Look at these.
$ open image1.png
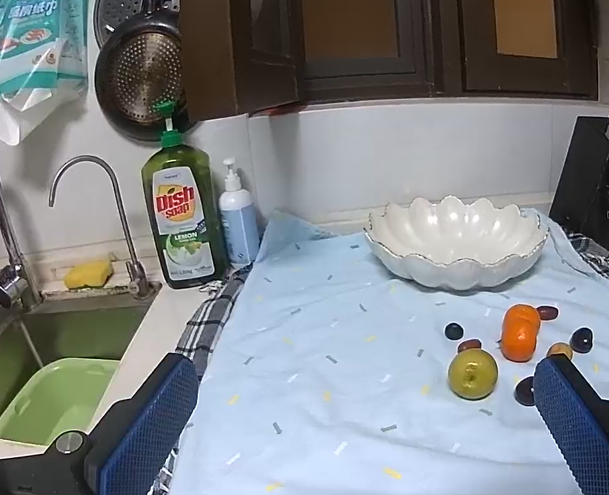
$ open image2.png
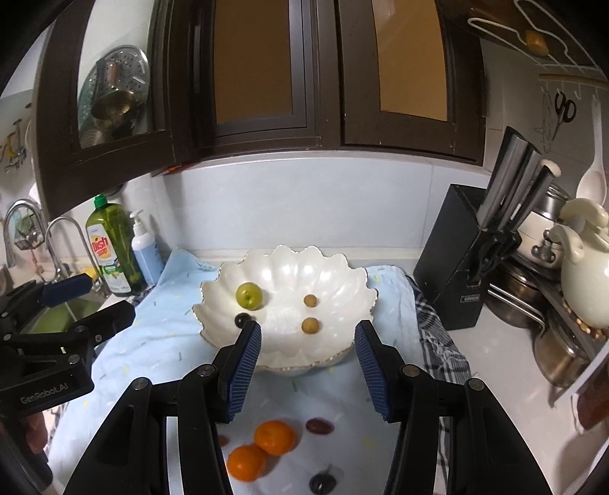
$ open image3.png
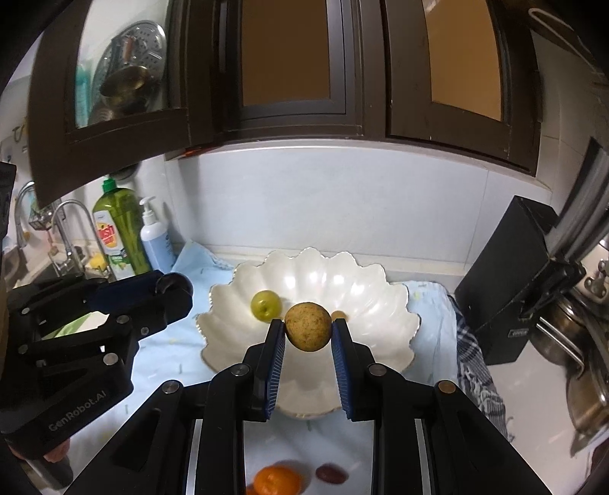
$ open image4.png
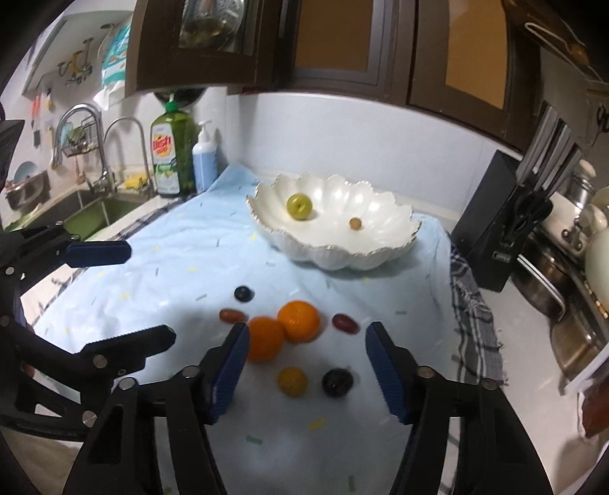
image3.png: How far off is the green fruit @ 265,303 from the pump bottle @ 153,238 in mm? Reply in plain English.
The green fruit @ 265,303 lies at a distance from the pump bottle @ 153,238 of about 273mm.
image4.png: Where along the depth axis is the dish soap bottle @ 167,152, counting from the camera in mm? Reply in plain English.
The range from the camera to the dish soap bottle @ 167,152 is 434mm.
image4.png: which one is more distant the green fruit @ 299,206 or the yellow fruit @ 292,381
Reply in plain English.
Between the green fruit @ 299,206 and the yellow fruit @ 292,381, the more distant from the lens is the green fruit.
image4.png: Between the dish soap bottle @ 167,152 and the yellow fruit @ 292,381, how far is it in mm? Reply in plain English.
The 3D distance between the yellow fruit @ 292,381 and the dish soap bottle @ 167,152 comes to 538mm.
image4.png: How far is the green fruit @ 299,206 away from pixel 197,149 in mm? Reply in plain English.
The actual distance between the green fruit @ 299,206 and pixel 197,149 is close to 298mm.
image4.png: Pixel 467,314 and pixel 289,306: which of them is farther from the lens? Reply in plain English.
As for pixel 467,314 and pixel 289,306, the farther away is pixel 467,314.
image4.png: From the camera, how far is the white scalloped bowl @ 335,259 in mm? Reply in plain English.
Measured from the camera, the white scalloped bowl @ 335,259 is 277mm away.
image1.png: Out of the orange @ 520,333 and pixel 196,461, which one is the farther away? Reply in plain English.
Of the orange @ 520,333 and pixel 196,461, the one with the larger depth is the orange @ 520,333.
